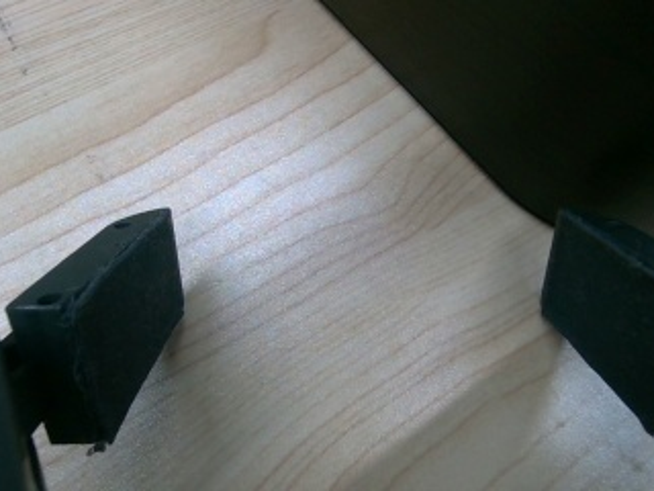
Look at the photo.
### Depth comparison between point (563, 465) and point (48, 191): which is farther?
point (48, 191)

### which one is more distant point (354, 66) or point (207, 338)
point (354, 66)

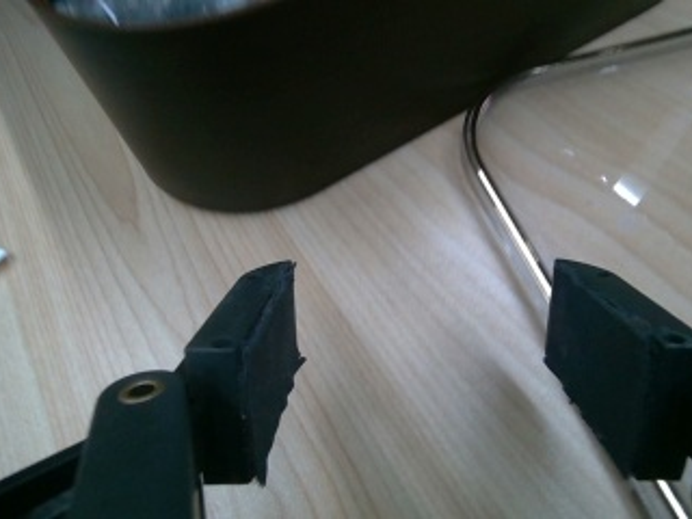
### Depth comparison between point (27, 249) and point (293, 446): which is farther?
point (27, 249)

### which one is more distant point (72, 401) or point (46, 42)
point (46, 42)

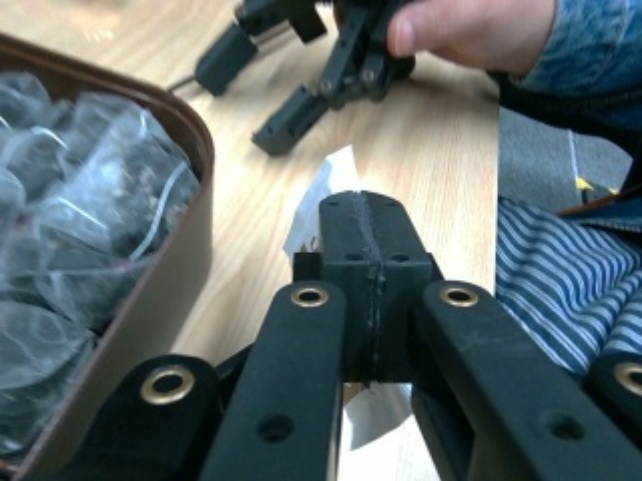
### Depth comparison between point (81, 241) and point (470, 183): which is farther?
point (470, 183)

